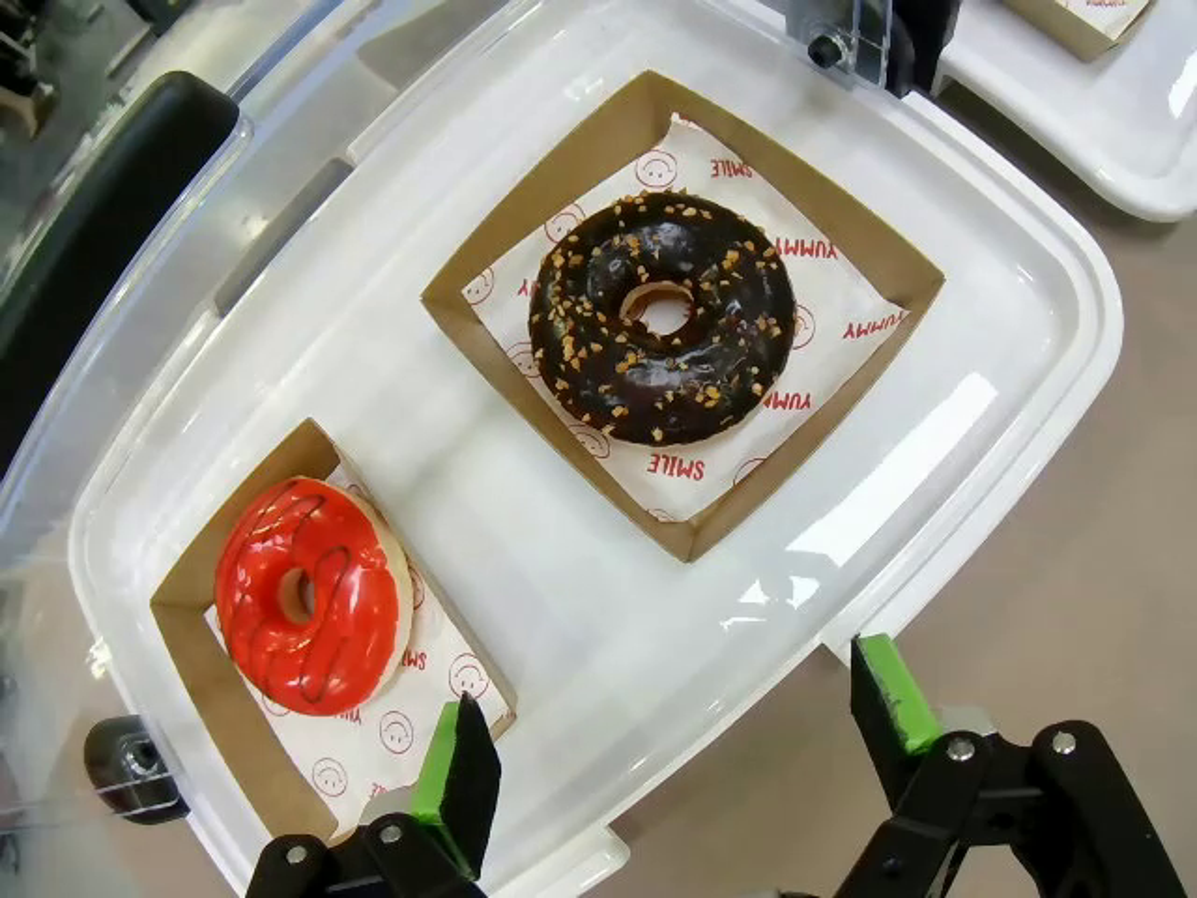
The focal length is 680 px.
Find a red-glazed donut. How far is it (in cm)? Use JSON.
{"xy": [322, 665], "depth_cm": 23.5}
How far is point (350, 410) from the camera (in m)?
0.28
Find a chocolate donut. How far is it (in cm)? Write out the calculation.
Pixel: (649, 388)
Edge pixels: (546, 384), (777, 257)
Apparent span = √((777 - 546)² + (384 - 257)²) = 264 px
Physical span ≈ 9.1 cm
Depth = focal length × physical span / apparent span = 680 × 9.1 / 264 = 23.4 cm
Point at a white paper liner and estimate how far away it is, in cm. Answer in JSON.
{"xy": [846, 318], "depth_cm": 23.7}
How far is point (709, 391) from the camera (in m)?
0.21
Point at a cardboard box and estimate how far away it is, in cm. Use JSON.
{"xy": [629, 122], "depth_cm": 24.7}
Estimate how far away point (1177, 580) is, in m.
0.20
